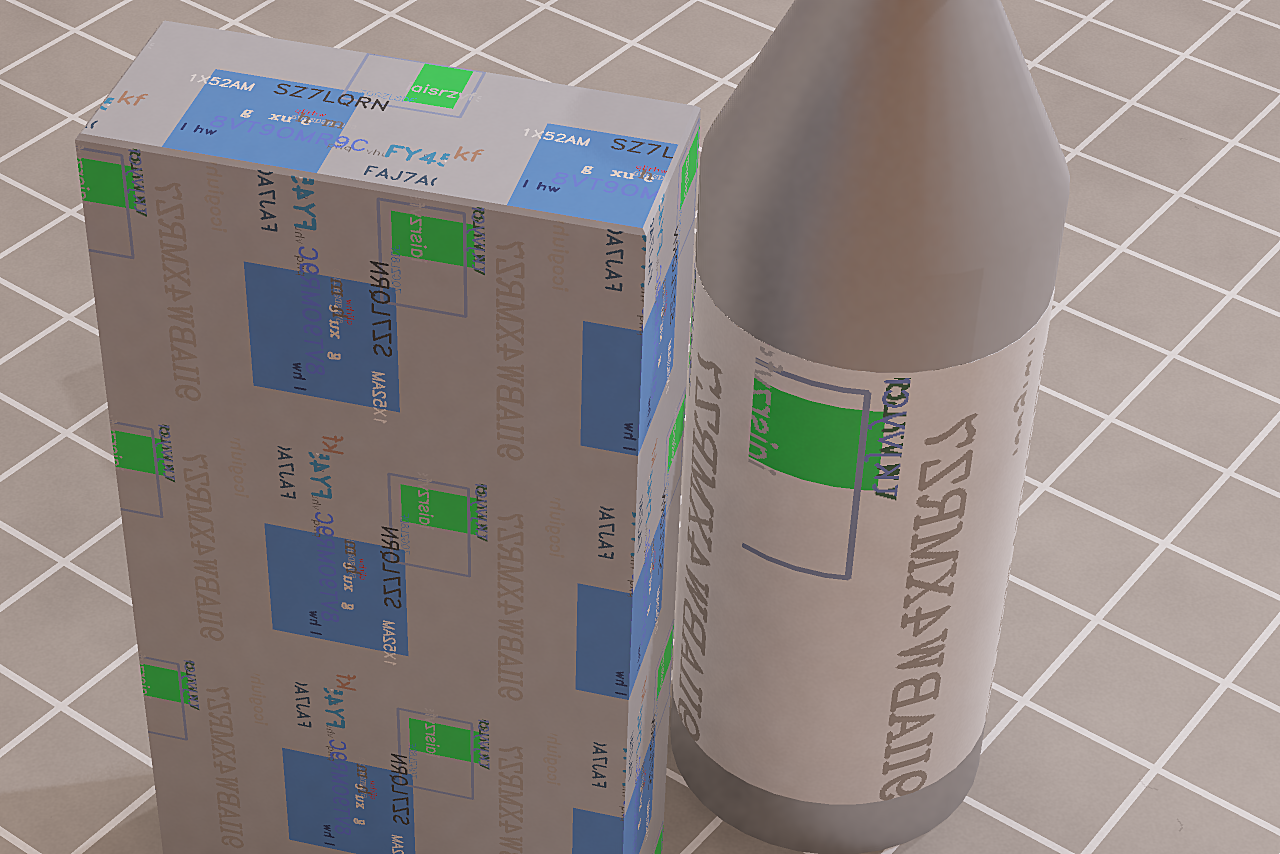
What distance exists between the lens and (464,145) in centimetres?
42.2

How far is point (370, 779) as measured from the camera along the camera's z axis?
499 millimetres

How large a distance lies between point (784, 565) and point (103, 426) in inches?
8.31

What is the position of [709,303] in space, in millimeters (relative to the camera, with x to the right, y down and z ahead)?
(12, -22, 484)

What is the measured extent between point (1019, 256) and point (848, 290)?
30 millimetres

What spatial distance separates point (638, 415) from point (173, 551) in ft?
0.314

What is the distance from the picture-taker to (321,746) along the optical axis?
0.496 m

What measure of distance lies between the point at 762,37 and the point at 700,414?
0.306 m

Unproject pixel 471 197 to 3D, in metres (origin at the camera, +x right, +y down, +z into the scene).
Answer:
(-0.025, -0.035, 0.411)

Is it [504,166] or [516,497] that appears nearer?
[504,166]

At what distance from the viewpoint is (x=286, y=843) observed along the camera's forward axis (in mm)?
516

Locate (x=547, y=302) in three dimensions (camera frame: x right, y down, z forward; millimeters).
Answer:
(-14, -19, 419)

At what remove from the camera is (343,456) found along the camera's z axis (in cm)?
45.0

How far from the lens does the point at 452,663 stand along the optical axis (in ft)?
1.556

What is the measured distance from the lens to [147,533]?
47.3 centimetres

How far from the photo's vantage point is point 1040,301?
477 millimetres

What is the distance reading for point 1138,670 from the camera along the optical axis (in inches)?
23.27

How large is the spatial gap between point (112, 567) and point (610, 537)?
0.196 m

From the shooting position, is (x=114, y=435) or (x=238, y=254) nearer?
(x=238, y=254)

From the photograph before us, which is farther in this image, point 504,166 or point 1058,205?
point 1058,205
